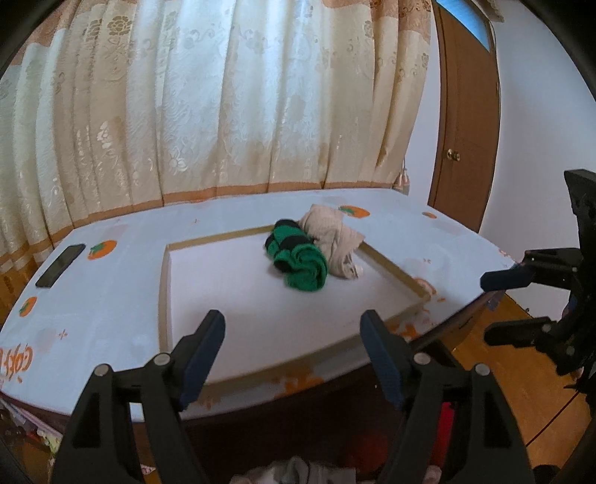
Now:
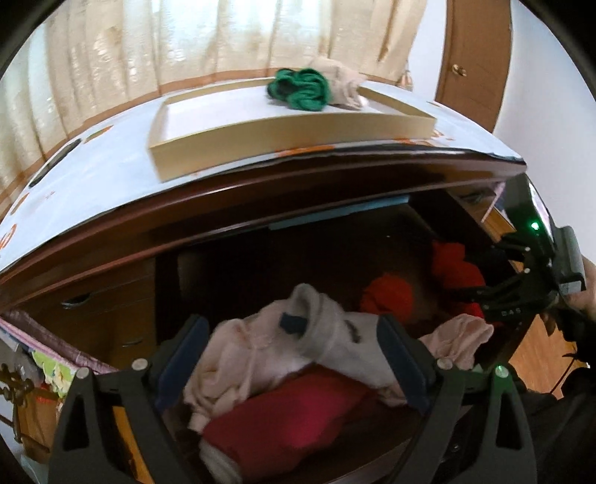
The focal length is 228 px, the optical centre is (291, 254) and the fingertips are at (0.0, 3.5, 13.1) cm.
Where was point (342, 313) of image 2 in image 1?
[326, 474]
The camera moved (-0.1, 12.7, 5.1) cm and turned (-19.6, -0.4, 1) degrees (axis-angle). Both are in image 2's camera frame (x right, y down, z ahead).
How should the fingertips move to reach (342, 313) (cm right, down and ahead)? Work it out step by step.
Match in image 1: (326, 474)
Lens distortion: too large to triangulate
Estimated depth ≈ 18.2 cm
Right of the camera ≈ 4.3 cm
Down from the camera ≈ 4.9 cm
Offset = (right, down, depth) - fingertips = (4.3, 4.9, 18.2) - (0.0, 3.5, 13.1) = (4.3, 1.4, 5.1) cm
Between the fingers? no
